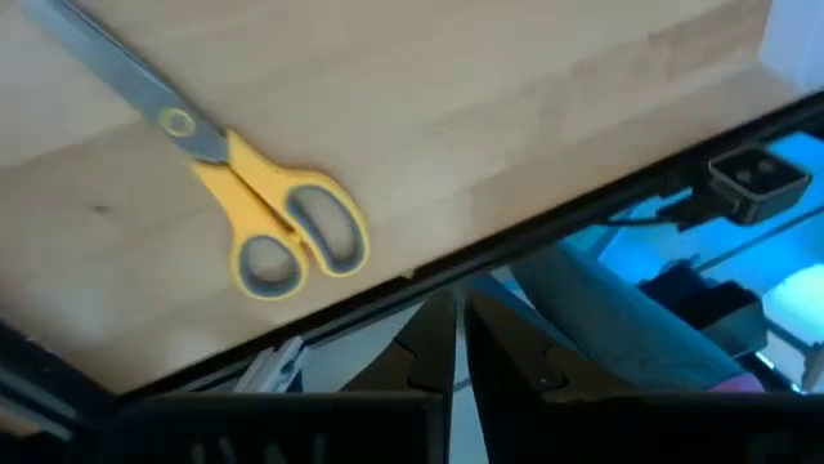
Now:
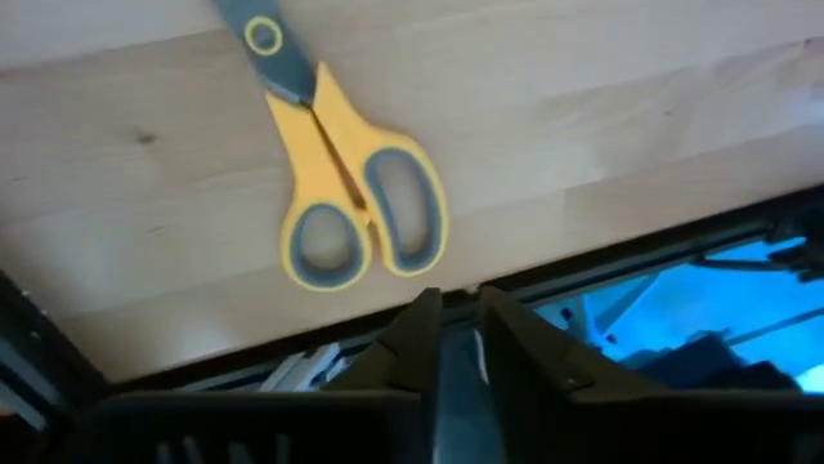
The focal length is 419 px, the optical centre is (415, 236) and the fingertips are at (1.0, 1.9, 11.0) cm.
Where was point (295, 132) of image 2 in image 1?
[220, 186]
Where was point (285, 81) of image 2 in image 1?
[202, 150]
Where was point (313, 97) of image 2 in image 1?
[228, 157]
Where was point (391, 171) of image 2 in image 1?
[310, 198]
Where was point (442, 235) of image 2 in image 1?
[364, 242]
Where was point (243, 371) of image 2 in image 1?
[225, 370]
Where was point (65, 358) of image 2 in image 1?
[75, 383]
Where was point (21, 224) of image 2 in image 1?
[20, 288]
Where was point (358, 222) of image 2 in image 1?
[291, 243]
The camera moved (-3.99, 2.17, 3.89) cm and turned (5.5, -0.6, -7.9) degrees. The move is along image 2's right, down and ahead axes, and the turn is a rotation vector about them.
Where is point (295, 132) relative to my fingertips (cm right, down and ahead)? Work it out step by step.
In image 1: (220, 186)
Lens distortion: small
Corrected for the turn = (220, 186) rotated by (-5.5, 0.6, 7.9) degrees = (233, 201)
Parallax in y = 201 - 132 = 69 px
Pixels from centre = 201 - 236 = -35 px
Depth = (focal length * move down - pixels from centre * move ahead) / parallax = (419 * 2.17 - (-35) * 3.89) / 69 = (909.23 - (-136.15)) / 69 = 1045.38 / 69 = 15.2 cm
Right of the camera = (x - centre x) * depth / focal length = (295 - 415) * 15.2 / 419 = -4.4 cm
Down from the camera = (y - centre y) * depth / focal length = (132 - 236) * 15.2 / 419 = -3.8 cm
Offset = (right, down, depth) - fingertips = (-4.4, -3.8, 15.2) - (1.0, 1.9, 11.0) = (-5.4, -5.7, 4.2) cm
Between the fingers? no
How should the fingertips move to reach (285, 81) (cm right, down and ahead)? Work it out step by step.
In image 1: (202, 150)
Lens distortion: small
Corrected for the turn = (202, 150) rotated by (-5.5, 0.6, 7.9) degrees = (222, 164)
Parallax in y = 164 - 81 = 83 px
Pixels from centre = 164 - 236 = -72 px
Depth = (focal length * move down - pixels from centre * move ahead) / parallax = (419 * 2.17 - (-72) * 3.89) / 83 = (909.23 - (-280.08)) / 83 = 1189.31 / 83 = 14.3 cm
Right of the camera = (x - centre x) * depth / focal length = (285 - 415) * 14.3 / 419 = -4.4 cm
Down from the camera = (y - centre y) * depth / focal length = (81 - 236) * 14.3 / 419 = -5.3 cm
Offset = (right, down, depth) - fingertips = (-4.4, -5.3, 14.3) - (1.0, 1.9, 11.0) = (-5.4, -7.2, 3.3) cm
Between the fingers? no
